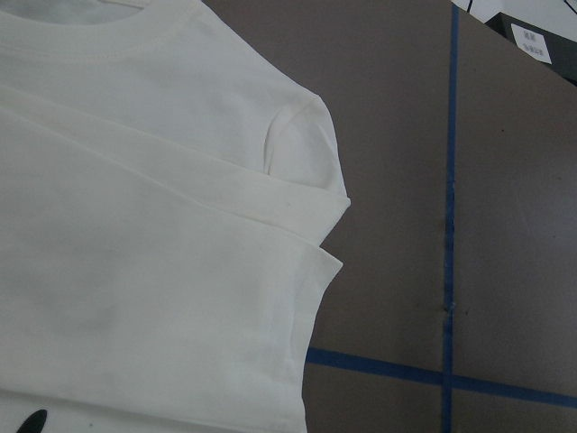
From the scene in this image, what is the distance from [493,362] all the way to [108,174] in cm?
33.2

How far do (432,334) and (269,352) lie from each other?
14.6cm

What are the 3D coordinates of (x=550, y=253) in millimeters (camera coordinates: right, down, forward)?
(269, 35, 431)

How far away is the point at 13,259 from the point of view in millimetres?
209

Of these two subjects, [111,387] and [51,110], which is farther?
[51,110]

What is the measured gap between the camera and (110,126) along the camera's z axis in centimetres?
25.1

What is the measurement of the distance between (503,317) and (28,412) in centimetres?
36.0

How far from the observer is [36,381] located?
202mm

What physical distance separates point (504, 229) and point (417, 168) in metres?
0.115

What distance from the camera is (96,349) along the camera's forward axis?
21.6 centimetres

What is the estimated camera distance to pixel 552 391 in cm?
37.9

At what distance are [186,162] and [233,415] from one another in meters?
0.154

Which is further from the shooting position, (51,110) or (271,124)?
(271,124)

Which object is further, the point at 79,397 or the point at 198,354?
the point at 198,354

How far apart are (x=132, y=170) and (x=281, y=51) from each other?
0.157 metres

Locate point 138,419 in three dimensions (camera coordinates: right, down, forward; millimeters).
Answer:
(-78, 104, 218)

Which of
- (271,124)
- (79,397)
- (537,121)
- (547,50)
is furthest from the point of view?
(547,50)

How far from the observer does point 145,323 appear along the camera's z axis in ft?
0.752

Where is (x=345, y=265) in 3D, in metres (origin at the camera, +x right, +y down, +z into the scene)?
(0.042, 0.034, 0.307)

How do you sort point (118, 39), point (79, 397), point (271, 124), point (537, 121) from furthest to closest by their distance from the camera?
point (537, 121), point (271, 124), point (118, 39), point (79, 397)

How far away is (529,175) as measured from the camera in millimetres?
449

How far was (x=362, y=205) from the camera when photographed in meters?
0.329

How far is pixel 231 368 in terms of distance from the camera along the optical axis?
0.242 meters
